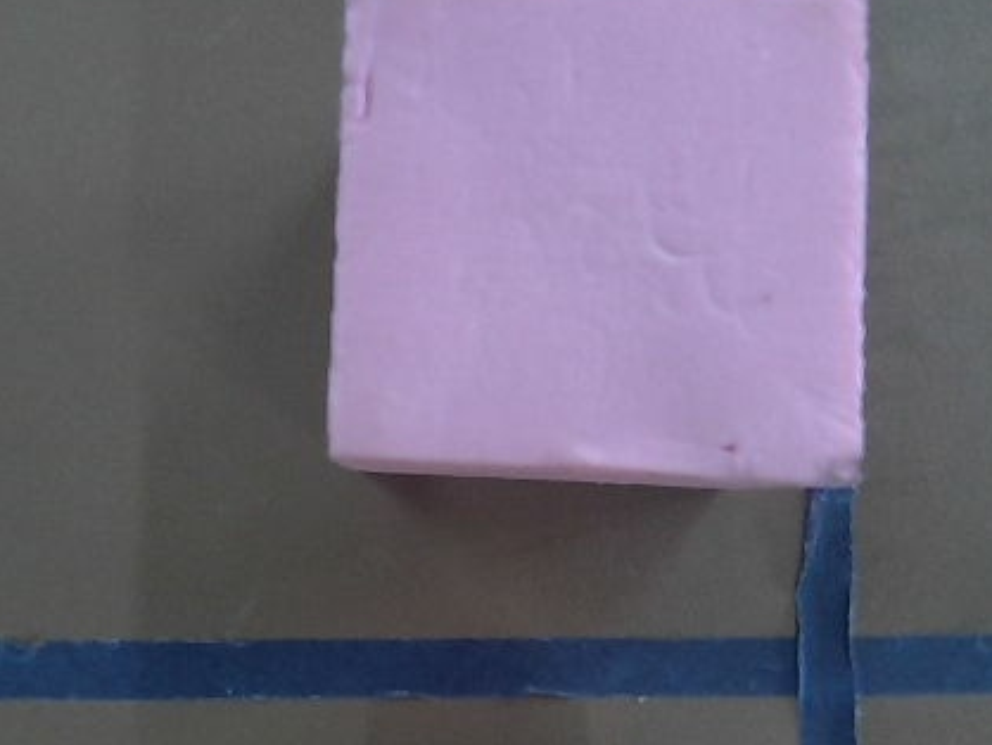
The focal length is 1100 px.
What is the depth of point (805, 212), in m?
0.129
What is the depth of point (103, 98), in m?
0.190
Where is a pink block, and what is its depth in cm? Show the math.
Pixel: (601, 200)
Edges: (337, 215), (863, 236)
Span in the image = √((863 − 337)² + (236 − 215)²) = 526 px
Physical span ≈ 6.1 cm
Depth = focal length × physical span / span in the image = 1100 × 6.1 / 526 = 12.8 cm
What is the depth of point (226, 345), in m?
0.187
